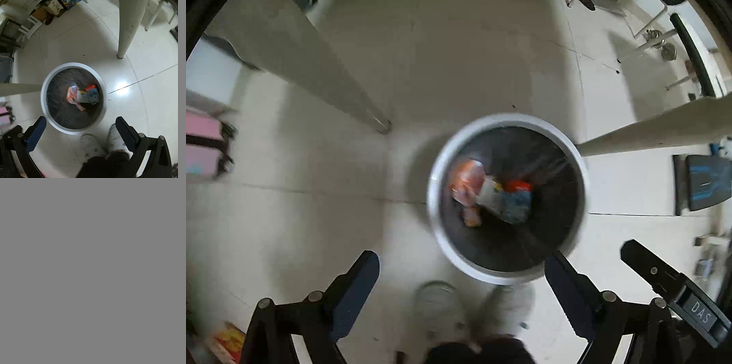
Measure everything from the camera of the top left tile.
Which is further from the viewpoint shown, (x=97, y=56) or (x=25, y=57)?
(x=25, y=57)

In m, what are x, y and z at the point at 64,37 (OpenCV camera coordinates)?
(-0.191, -0.435, 0.583)

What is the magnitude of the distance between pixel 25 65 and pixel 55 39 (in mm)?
428

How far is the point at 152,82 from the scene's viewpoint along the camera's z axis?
1.547 feet

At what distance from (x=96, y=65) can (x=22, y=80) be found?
772 mm

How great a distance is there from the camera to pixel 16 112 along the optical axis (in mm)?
716

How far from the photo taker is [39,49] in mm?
636

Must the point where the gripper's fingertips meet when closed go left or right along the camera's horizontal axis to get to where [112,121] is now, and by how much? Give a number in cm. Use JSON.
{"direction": "right", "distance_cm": 17.1}

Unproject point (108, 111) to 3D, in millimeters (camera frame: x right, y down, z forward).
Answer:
(131, 144, 525)

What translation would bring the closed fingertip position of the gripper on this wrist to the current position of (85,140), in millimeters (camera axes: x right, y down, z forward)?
(-7, 324, 396)

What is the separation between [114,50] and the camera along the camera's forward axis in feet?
1.707

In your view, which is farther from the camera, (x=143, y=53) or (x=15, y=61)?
(x=15, y=61)

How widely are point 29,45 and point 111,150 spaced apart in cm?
126.4

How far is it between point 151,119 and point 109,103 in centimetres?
37.1

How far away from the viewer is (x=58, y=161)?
601 mm

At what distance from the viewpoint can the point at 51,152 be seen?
23.85 inches

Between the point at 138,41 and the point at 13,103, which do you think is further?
the point at 13,103

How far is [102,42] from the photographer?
1.747 feet

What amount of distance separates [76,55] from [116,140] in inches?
25.26

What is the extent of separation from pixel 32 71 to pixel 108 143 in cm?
88.3

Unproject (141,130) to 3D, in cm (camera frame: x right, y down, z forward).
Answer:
(39.8, 30.0, 48.2)

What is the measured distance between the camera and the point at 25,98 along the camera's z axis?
0.666 meters

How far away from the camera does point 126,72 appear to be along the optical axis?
50.7 centimetres

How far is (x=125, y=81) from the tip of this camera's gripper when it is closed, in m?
0.466

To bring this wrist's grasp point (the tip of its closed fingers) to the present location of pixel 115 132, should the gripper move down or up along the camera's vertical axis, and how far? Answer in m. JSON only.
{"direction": "down", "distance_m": 0.237}
